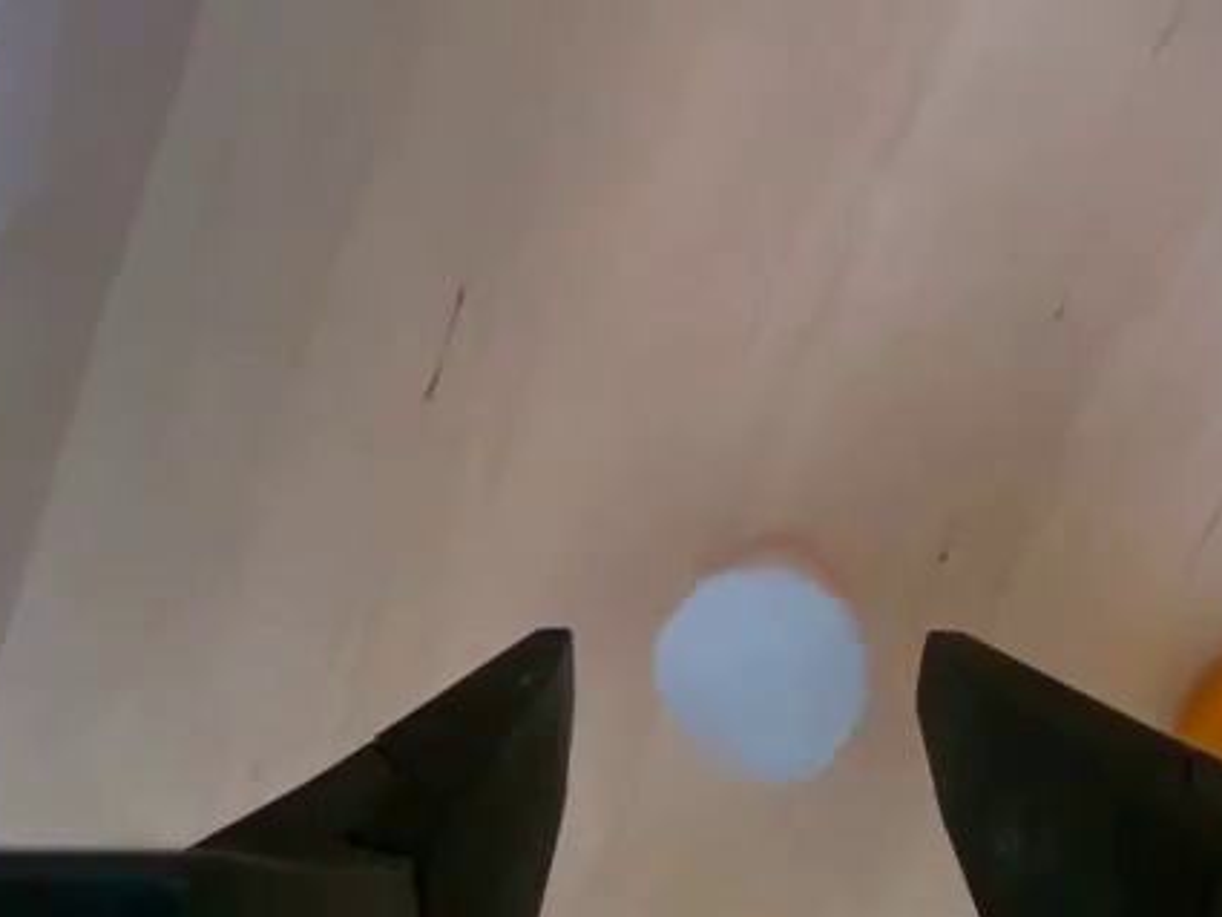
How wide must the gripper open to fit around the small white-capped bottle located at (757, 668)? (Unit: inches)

1.1 inches

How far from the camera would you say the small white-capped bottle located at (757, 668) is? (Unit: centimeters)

11.7 centimeters

